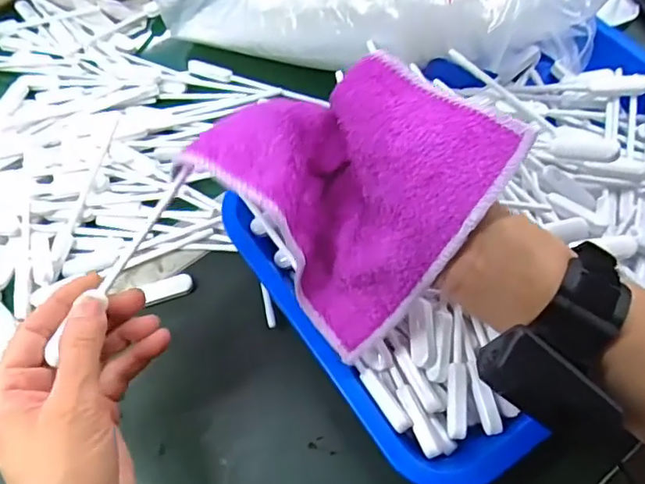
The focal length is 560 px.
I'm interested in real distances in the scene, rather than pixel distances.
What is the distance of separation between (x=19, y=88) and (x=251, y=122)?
333mm

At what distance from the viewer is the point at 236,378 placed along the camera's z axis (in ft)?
1.326

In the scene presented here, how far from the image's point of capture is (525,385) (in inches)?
11.10

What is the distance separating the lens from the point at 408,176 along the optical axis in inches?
11.58

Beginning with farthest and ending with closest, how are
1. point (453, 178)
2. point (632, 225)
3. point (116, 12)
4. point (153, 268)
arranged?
point (116, 12) > point (153, 268) > point (632, 225) > point (453, 178)

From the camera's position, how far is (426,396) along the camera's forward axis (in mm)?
352

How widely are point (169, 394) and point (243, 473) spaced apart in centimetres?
7.7

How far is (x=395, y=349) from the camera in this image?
0.370 meters

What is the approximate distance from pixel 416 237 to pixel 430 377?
4.31 inches

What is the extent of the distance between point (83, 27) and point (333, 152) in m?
0.358

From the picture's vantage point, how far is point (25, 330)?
29.7cm

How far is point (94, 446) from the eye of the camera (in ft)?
0.878

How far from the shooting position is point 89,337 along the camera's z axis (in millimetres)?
285

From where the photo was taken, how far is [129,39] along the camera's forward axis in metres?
0.555

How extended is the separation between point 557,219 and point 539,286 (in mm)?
108

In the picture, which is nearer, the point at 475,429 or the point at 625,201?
the point at 475,429

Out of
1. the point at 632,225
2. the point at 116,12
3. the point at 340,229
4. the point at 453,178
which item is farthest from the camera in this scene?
the point at 116,12

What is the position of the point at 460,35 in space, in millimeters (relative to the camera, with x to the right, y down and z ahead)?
(101, -152, 411)

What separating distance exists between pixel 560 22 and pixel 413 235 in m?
0.235

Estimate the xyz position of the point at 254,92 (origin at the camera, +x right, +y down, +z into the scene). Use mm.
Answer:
(-62, -138, 516)

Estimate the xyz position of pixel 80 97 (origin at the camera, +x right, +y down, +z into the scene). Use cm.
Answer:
(-22.4, -13.4, 51.5)

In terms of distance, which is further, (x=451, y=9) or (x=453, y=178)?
(x=451, y=9)

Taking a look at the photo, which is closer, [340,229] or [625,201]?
[340,229]
